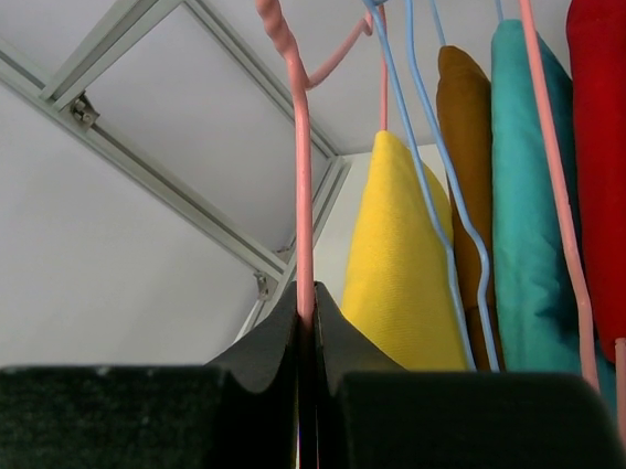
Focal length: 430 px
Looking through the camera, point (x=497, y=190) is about 28 cm away.
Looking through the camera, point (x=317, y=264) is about 83 cm away.
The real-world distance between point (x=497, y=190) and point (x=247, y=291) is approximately 69 cm.
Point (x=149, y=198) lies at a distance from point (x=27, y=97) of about 24 cm.
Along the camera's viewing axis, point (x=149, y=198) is 76 cm out.
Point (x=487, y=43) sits 59 cm from the camera.
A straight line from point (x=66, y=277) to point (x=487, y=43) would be 71 cm long.
